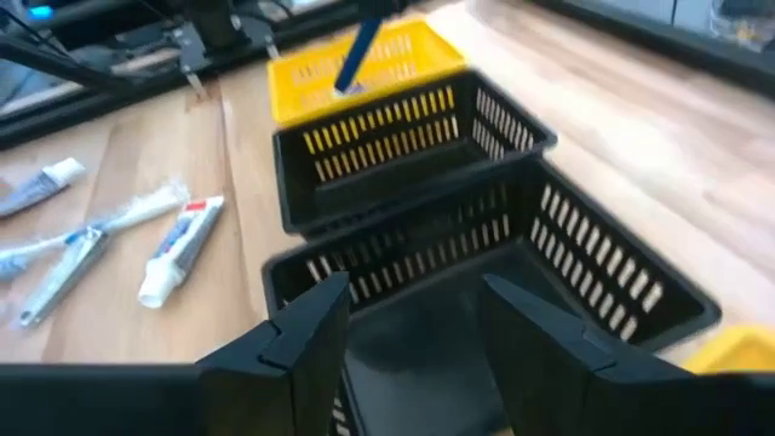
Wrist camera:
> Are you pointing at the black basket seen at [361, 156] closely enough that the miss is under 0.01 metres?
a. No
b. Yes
a
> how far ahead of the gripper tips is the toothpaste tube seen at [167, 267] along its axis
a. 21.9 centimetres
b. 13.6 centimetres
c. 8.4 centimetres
b
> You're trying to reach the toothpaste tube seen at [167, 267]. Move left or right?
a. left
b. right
a
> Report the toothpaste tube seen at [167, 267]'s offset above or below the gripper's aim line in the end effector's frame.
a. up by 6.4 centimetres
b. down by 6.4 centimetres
b
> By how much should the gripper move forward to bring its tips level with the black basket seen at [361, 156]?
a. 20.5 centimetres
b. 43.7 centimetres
a
